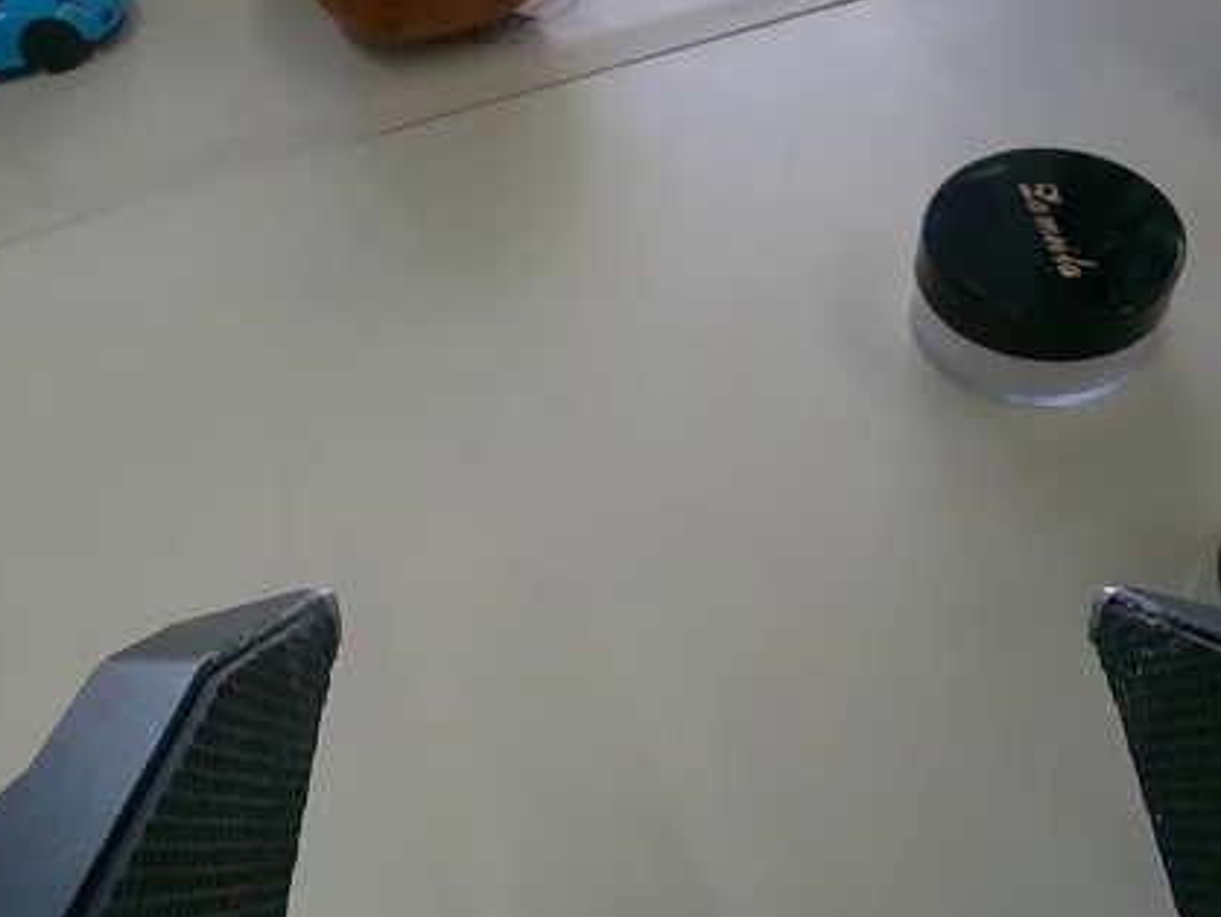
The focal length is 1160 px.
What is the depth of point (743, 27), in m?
0.331
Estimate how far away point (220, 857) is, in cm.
7.3
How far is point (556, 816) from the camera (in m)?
0.198
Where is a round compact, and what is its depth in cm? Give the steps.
Location: (1053, 249)
Endpoints: (1001, 398), (1083, 152)
Size in pixels = sqrt((1083 - 1001)^2 + (398 - 152)^2) = 259 px
Actual size ≈ 5.7 cm
Distance = focal length * actual size / size in pixels = 1160 * 5.7 / 259 = 25.5 cm
